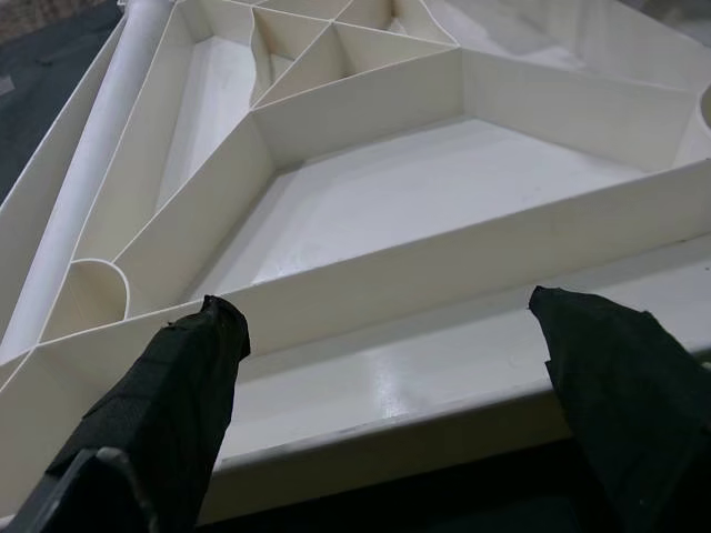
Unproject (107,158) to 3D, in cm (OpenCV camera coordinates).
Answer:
(-12.1, -5.2, 21.4)

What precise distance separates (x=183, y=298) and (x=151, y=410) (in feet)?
0.405

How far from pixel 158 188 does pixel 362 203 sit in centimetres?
11.3

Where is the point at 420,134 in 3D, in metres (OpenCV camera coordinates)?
(0.030, -0.063, 0.216)

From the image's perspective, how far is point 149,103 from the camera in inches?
10.20

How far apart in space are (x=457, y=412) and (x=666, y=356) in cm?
4.4

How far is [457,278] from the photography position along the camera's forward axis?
5.54 inches

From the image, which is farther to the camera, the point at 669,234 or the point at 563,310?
the point at 669,234

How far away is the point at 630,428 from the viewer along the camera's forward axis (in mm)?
69

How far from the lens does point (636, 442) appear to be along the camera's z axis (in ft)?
0.223

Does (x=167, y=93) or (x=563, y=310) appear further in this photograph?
(x=167, y=93)

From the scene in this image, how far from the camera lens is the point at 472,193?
0.589 feet

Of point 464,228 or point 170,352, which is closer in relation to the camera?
point 170,352

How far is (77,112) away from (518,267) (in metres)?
0.263

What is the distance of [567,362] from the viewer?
0.088 meters

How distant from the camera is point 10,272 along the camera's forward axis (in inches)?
7.10

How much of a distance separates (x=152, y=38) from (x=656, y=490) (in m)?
0.372

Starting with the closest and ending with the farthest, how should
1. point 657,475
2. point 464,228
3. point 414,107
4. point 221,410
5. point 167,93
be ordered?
point 657,475 → point 221,410 → point 464,228 → point 414,107 → point 167,93

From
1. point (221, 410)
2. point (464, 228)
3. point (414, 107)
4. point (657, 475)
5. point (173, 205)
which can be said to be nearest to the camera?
point (657, 475)

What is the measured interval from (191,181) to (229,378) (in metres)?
0.119

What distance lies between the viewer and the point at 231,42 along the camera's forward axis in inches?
13.76

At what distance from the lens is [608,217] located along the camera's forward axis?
5.22 inches

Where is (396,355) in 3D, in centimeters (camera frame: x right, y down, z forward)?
(1.2, 2.8, 14.2)
